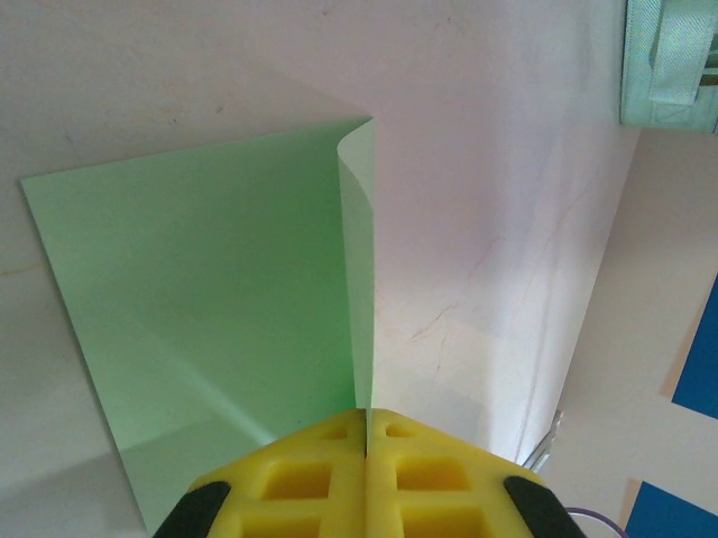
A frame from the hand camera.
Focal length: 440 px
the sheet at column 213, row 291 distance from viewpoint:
4.4 inches
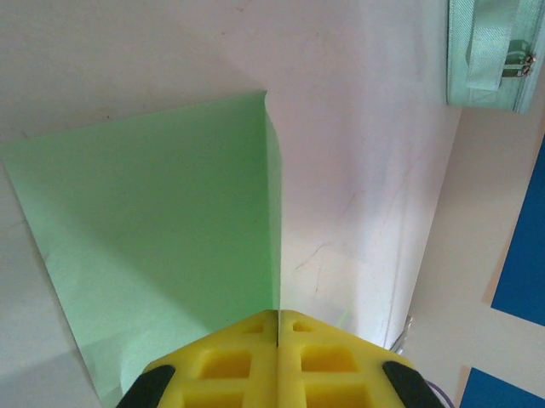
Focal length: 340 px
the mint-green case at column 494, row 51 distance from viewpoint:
13.7 inches
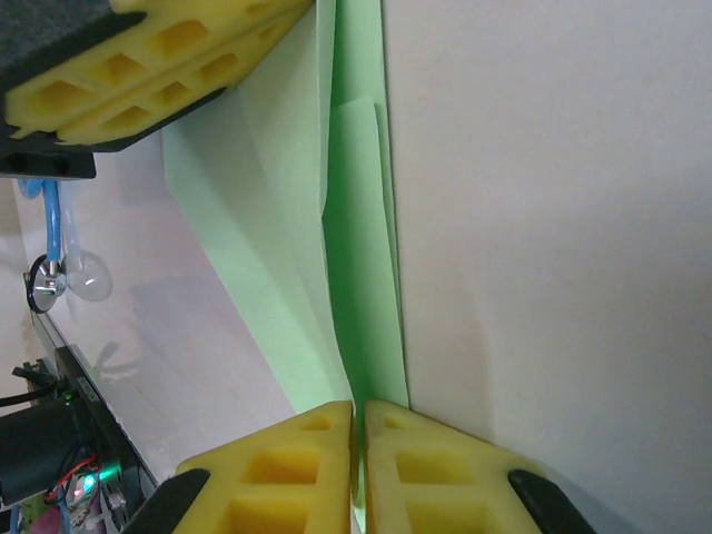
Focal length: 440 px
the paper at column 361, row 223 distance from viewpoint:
3.3 inches
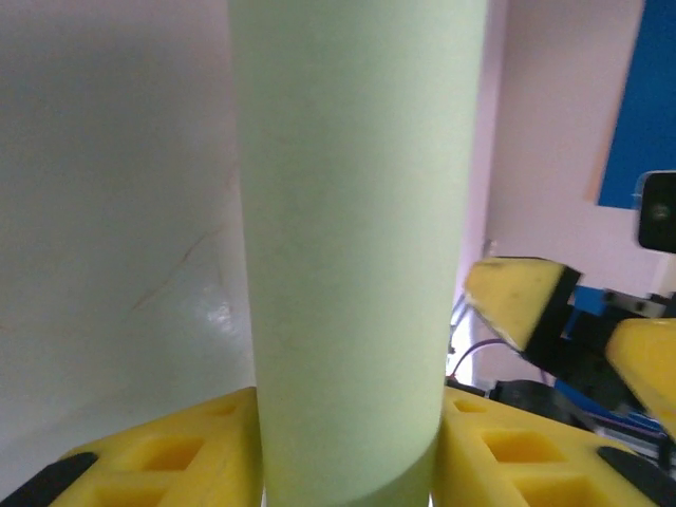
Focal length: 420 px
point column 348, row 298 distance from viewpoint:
2.1 inches
